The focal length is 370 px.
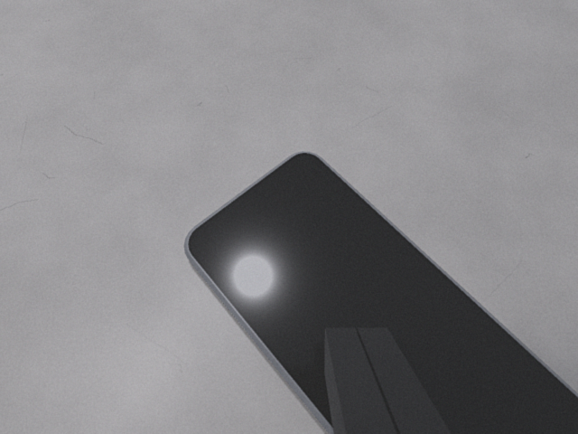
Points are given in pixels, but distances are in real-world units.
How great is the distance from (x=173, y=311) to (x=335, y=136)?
0.105 m

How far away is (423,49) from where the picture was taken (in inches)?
7.95

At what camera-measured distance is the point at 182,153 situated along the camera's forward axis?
0.173m

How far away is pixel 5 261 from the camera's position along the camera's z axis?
0.493ft

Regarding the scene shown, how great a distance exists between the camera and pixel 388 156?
173mm

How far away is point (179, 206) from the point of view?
0.161 metres

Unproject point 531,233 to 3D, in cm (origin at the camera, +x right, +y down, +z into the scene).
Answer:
(10.2, 0.7, 15.8)

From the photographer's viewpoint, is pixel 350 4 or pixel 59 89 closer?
pixel 59 89

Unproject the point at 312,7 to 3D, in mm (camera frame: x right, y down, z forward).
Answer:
(13, -120, 215)

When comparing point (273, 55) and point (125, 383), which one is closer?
point (125, 383)

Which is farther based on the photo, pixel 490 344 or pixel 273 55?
pixel 273 55

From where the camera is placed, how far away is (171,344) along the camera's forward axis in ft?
0.452

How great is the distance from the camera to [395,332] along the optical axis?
132 mm

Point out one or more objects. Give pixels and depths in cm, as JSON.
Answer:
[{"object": "phone", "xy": [367, 276], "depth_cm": 14.1}]

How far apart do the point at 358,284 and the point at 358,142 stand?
0.232ft

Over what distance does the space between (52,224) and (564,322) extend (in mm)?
207

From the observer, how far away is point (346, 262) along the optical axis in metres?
0.143

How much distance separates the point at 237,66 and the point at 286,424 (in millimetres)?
166
